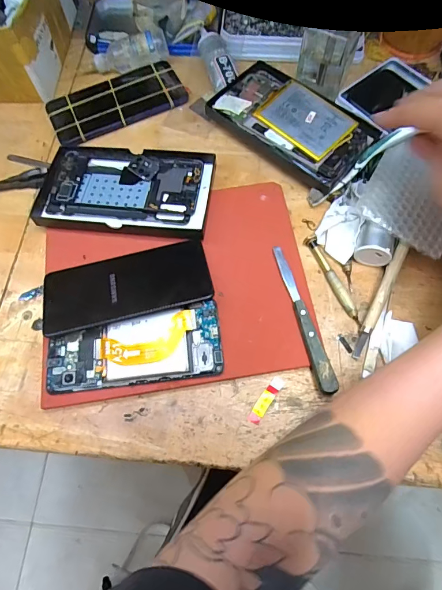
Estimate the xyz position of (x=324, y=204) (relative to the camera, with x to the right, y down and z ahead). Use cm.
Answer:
(10.9, -9.6, 40.4)

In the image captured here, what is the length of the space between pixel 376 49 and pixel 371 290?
34.4cm

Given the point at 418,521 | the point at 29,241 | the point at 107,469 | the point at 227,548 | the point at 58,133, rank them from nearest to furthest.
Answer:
the point at 227,548
the point at 29,241
the point at 58,133
the point at 418,521
the point at 107,469

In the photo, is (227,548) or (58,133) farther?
(58,133)

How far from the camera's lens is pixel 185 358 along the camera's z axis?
1.096 feet

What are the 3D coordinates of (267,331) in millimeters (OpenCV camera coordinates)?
(43, 33, 351)

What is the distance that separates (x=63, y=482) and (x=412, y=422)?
3.383 feet

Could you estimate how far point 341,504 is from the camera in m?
0.228

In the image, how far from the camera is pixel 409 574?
866mm

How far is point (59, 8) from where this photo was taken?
471 millimetres

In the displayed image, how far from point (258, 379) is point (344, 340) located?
8.6 centimetres

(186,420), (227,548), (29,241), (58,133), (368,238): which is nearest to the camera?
(227,548)

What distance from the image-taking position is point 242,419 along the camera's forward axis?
1.069 feet

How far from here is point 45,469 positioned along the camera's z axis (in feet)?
3.259

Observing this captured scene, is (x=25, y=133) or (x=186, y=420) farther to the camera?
(x=25, y=133)

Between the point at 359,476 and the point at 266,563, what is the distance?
73 mm

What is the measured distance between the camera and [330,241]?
382 millimetres

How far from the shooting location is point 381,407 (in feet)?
0.822

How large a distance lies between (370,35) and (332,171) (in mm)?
259

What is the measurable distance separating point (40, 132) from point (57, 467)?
879 mm

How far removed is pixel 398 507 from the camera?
926 mm

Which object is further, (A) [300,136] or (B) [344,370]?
(A) [300,136]

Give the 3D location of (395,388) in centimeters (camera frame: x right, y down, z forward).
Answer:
(11.7, 6.3, 25.6)
